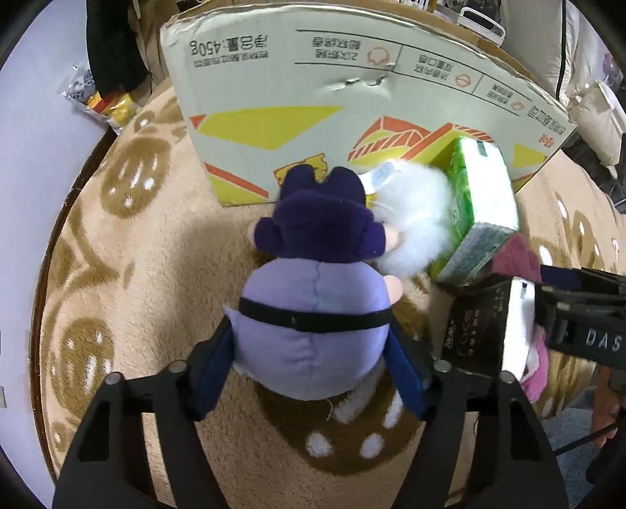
How far does the camera sit from the surface at (x=380, y=325) in centimetres? Return JSON.
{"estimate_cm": 8.8}
From this vantage point, how far off is the surface at (x=444, y=97) in centimetres? Return JSON.
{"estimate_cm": 7.7}
Which sits in front relative to the camera, the surface at (x=267, y=131) or the surface at (x=384, y=397)? Return JSON.
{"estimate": "surface at (x=267, y=131)"}
Let me know the depth of the surface at (x=248, y=140). Report lengths in centimetres. Return JSON.
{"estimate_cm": 9.8}
Depth to the surface at (x=254, y=186), please. Report lengths in centimetres. Return JSON.
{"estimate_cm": 13.0}
How far is the surface at (x=275, y=113) from me, looking through this camera in centimetres? Return JSON.
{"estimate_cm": 8.6}
